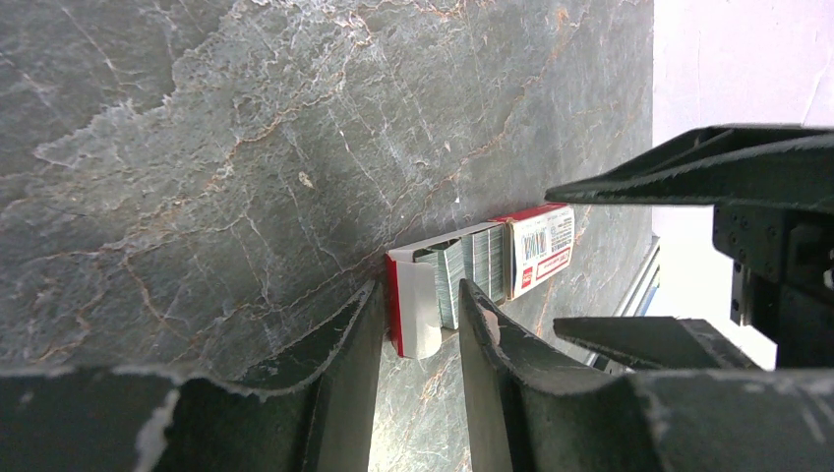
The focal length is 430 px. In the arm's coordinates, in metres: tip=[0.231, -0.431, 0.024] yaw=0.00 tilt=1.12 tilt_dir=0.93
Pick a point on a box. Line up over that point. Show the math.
Box: at (537, 226)
Where the gripper would land: (415, 289)
Offset right in the picture ≈ 0.088 m
Offset up in the picture ≈ 0.018 m
Picture right, in the arm's axes = (cos(yaw), sin(yaw)) = (cos(0.00), sin(0.00)) = (1.000, 0.000)
Picture up, in the arm's axes = (-sin(yaw), cos(yaw)) = (0.000, 1.000)
Move = offset right × picture right + offset up × picture up = 0.088 × (1.000, 0.000) + 0.018 × (0.000, 1.000) = (0.088, 0.018) m
New position = tip + move = (0.231, -0.431) + (0.088, 0.018) = (0.319, -0.413) m
Length of the move = √(0.088² + 0.018²) = 0.090 m
Lined up already (within 0.02 m)? 0.090 ≥ 0.02, so no
